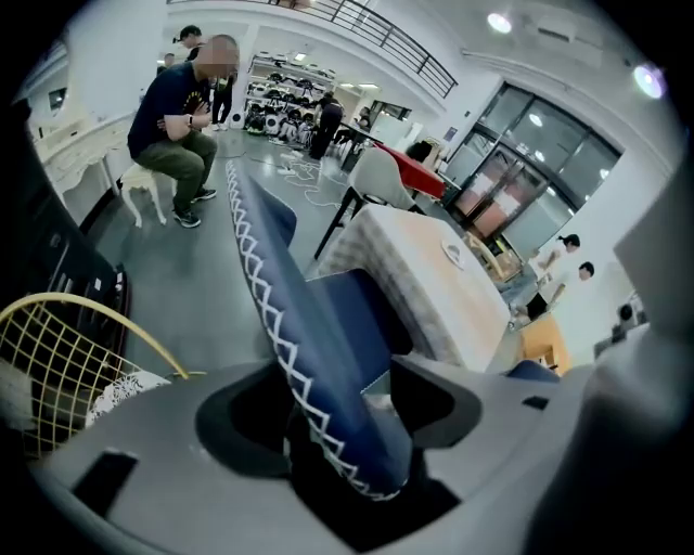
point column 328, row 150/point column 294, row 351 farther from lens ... Point column 328, row 150
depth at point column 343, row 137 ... 3.15 m
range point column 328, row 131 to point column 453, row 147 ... 3.63 m
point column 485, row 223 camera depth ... 3.21 m
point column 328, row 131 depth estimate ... 2.19 m
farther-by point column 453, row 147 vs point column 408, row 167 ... 1.97 m
